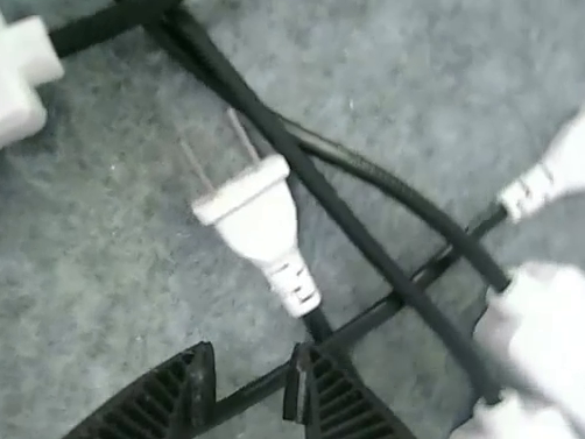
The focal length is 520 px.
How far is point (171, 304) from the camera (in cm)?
13.1
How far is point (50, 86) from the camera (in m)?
0.118
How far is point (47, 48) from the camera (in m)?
0.104
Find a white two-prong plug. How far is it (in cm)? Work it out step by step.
Position in the image: (251, 211)
Endpoints: (232, 249), (290, 192)
Apparent span = sqrt((290 - 232)^2 + (249 - 192)^2) = 81 px
Real span ≈ 2.0 cm
Distance = focal length * real span / apparent span = 520 * 2.0 / 81 = 12.8 cm
